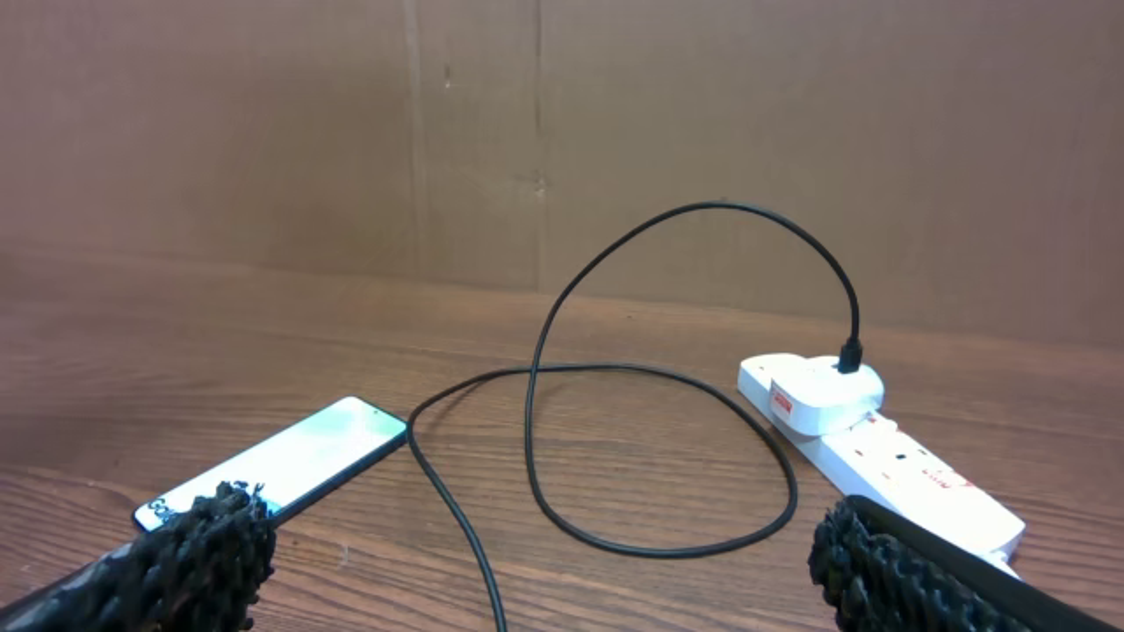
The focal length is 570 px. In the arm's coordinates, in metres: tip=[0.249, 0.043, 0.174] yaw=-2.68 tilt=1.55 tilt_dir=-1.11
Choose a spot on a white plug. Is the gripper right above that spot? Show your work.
White plug: pixel (817, 402)
Going straight down, the gripper lands: below the picture
Error right in the picture ≈ 0.166 m
Error up in the picture ≈ 0.236 m
Picture right, in the arm's axes = (cos(yaw), sin(yaw)) = (cos(-2.68), sin(-2.68)) = (-0.895, -0.445)
Picture up, in the arm's axes = (-sin(yaw), cos(yaw)) = (0.445, -0.895)
Move = error right * picture right + error up * picture up = 0.166 * (-0.895, -0.445) + 0.236 * (0.445, -0.895) = (-0.044, -0.285) m
New position = tip + move = (0.249, 0.043) + (-0.044, -0.285) = (0.205, -0.242) m
Distance to move = sqrt((-0.044)^2 + (-0.285)^2) = 0.288 m
Lined up (within 0.02 m)? 0.288 >= 0.02, so no
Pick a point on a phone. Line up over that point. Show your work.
Phone: pixel (334, 445)
Going straight down, the gripper lands: below the picture
Error right in the picture ≈ -0.154 m
Error up in the picture ≈ 0.242 m
Picture right, in the arm's axes = (cos(yaw), sin(yaw)) = (cos(-2.68), sin(-2.68)) = (-0.895, -0.445)
Picture up, in the arm's axes = (-sin(yaw), cos(yaw)) = (0.445, -0.895)
Move = error right * picture right + error up * picture up = -0.154 * (-0.895, -0.445) + 0.242 * (0.445, -0.895) = (0.246, -0.148) m
New position = tip + move = (0.249, 0.043) + (0.246, -0.148) = (0.495, -0.105) m
Distance to move = sqrt(0.246^2 + (-0.148)^2) = 0.287 m
Lined up before moving (within 0.02 m)? 0.287 >= 0.02, so no
